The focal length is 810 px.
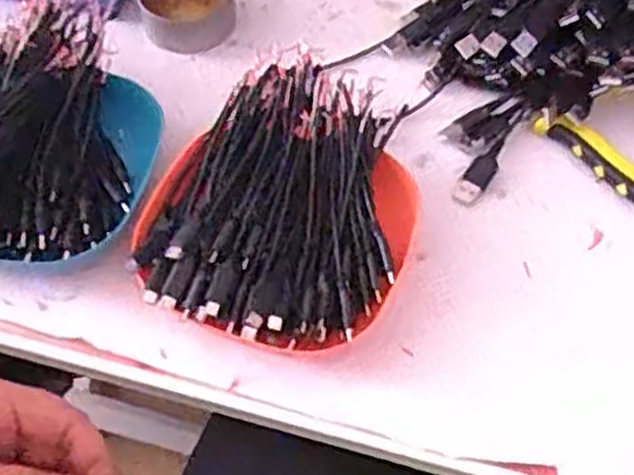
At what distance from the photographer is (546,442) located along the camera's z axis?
39.8cm

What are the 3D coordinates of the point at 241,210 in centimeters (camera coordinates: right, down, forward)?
(-3.9, -1.4, 41.3)

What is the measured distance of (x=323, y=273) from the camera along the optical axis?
415 mm

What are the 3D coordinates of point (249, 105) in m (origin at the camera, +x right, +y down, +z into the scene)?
(-0.038, -0.074, 0.453)

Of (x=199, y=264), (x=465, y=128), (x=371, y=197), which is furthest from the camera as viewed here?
(x=465, y=128)

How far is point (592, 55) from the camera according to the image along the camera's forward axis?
47.6cm

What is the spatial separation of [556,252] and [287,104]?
172 millimetres

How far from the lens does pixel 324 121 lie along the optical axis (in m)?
0.45

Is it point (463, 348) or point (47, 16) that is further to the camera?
point (47, 16)

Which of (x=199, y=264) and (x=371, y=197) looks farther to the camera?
(x=371, y=197)

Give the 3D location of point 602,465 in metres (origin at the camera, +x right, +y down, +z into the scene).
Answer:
(0.137, 0.109, 0.394)

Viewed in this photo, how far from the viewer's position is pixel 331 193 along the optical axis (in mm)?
436

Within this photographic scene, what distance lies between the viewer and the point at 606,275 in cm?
45.1

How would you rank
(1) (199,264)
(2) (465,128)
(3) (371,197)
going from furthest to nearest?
1. (2) (465,128)
2. (3) (371,197)
3. (1) (199,264)

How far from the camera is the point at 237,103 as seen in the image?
1.502ft

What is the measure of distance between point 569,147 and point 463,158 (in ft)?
0.21

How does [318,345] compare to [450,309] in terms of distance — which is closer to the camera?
[318,345]

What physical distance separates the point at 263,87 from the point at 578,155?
191mm

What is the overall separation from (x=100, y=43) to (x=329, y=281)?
0.21 metres

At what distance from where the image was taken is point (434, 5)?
55.6 cm

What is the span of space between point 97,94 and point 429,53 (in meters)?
0.21

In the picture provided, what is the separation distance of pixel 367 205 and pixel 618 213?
14.8 cm

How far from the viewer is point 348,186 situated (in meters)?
0.44
